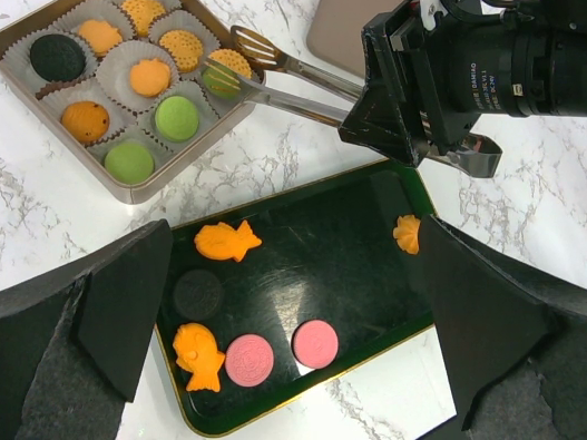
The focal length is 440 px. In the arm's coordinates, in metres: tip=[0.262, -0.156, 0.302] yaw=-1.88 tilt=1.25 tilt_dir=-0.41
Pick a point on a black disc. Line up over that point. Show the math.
Black disc: at (197, 289)
Where the gripper would land: (209, 296)
Offset right in the picture ~ -0.012 m
Offset up in the picture ~ 0.007 m
Picture right, in the arm's axes = (cos(yaw), sin(yaw)) = (cos(-1.88), sin(-1.88)) = (-0.304, -0.953)
Picture up, in the arm's axes = (-sin(yaw), cos(yaw)) = (0.953, -0.304)
Move = offset right * picture right + offset up * picture up = -0.012 * (-0.304, -0.953) + 0.007 * (0.953, -0.304) = (0.010, 0.009) m
Goal = tip + move = (0.262, -0.156) + (0.010, 0.009) = (0.272, -0.147) m
Distance to move = sqrt(0.010**2 + 0.009**2) = 0.013 m
Lined up before the move (within 0.02 m)? 0.013 < 0.02, so yes
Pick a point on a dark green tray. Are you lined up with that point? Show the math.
Dark green tray: at (329, 262)
Where the gripper would land: (209, 296)
Offset right in the picture ~ 0.120 m
Offset up in the picture ~ 0.037 m
Picture right, in the arm's axes = (cos(yaw), sin(yaw)) = (cos(-1.88), sin(-1.88)) = (-0.304, -0.953)
Picture up, in the arm's axes = (-sin(yaw), cos(yaw)) = (0.953, -0.304)
Move = offset right * picture right + offset up * picture up = 0.120 * (-0.304, -0.953) + 0.037 * (0.953, -0.304) = (-0.001, -0.126) m
Goal = tip + move = (0.262, -0.156) + (-0.001, -0.126) = (0.261, -0.282) m
Distance to move = sqrt((-0.001)**2 + (-0.126)**2) = 0.126 m
Lined up (within 0.02 m)? 0.126 >= 0.02, so no
